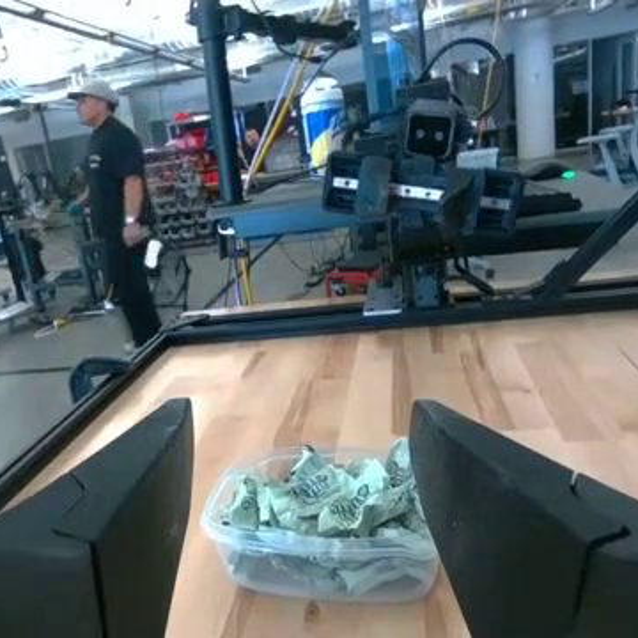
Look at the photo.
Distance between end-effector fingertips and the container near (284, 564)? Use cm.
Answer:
21.6 cm
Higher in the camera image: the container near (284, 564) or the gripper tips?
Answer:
the gripper tips
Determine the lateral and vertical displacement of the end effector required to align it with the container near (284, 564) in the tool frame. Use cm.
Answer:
0.7 cm right, then 16.4 cm down
